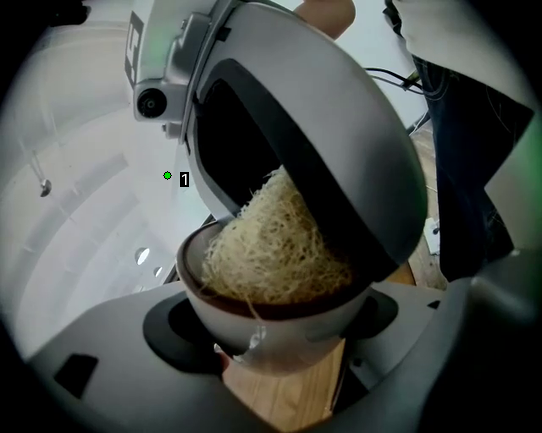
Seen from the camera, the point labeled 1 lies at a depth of 201 cm.
